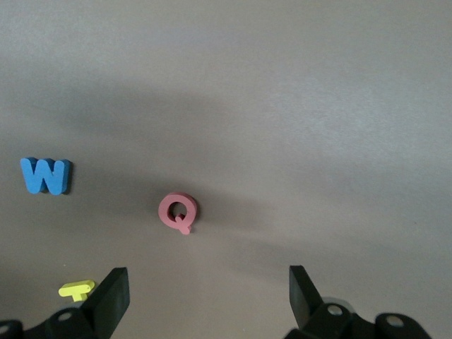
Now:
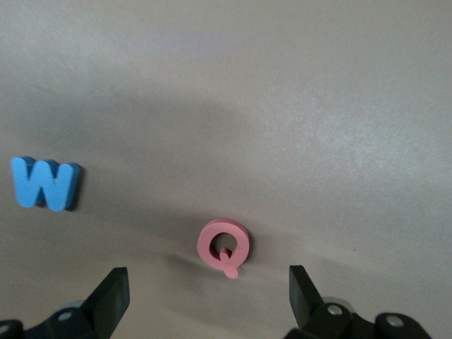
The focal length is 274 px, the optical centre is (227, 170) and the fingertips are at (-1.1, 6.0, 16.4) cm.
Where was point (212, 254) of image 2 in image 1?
[169, 217]
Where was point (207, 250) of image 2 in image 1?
[166, 215]
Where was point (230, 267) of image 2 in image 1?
[183, 226]
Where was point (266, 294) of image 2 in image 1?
[214, 245]
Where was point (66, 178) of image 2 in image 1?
[60, 171]
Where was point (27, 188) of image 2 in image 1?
[34, 180]
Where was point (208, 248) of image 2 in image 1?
[166, 213]
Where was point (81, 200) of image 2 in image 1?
[73, 186]
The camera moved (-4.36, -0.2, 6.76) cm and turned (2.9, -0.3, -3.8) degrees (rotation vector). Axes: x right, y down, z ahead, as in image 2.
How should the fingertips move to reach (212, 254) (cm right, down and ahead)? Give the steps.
Match in image 1: (169, 217)
Lens distortion: small
Corrected for the turn = (169, 217) rotated by (-2.9, 0.3, 3.8) degrees = (166, 227)
Parallax in x = 166 − 212 = -46 px
Pixels from centre = 166 − 227 = -61 px
Depth = (focal length × move right − pixels from centre × move ahead) / parallax = (274 × (-4.36) − (-61) × 6.76) / (-46) = (-1194.64 − (-412.36)) / (-46) = -782.28 / (-46) = 17.0 cm
Right of the camera = (x − centre x) × depth / focal length = (212 − 227) × 17.0 / 274 = -0.9 cm
Down from the camera = (y − centre y) × depth / focal length = (254 − 170) × 17.0 / 274 = 5.2 cm
Offset = (right, down, depth) − fingertips = (-0.9, 5.2, 17.0) − (-1.1, 6.0, 16.4) = (0.2, -0.8, 0.6) cm
Would closing now pinch that exact spot? maybe
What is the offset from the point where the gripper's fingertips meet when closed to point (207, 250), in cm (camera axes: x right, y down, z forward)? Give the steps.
Match in image 1: (166, 215)
Lens distortion: small
Corrected for the turn = (166, 215) rotated by (-2.9, 0.3, 3.8) degrees = (164, 225)
Parallax in x = 164 − 207 = -43 px
Pixels from centre = 164 − 227 = -63 px
Depth = (focal length × move right − pixels from centre × move ahead) / parallax = (274 × (-4.36) − (-63) × 6.76) / (-43) = (-1194.64 − (-425.88)) / (-43) = -768.76 / (-43) = 17.9 cm
Right of the camera = (x − centre x) × depth / focal length = (207 − 227) × 17.9 / 274 = -1.3 cm
Down from the camera = (y − centre y) × depth / focal length = (250 − 170) × 17.9 / 274 = 5.2 cm
Offset = (right, down, depth) − fingertips = (-1.3, 5.2, 17.9) − (-1.1, 6.0, 16.4) = (-0.2, -0.8, 1.5) cm
Would closing now pinch that exact spot? no
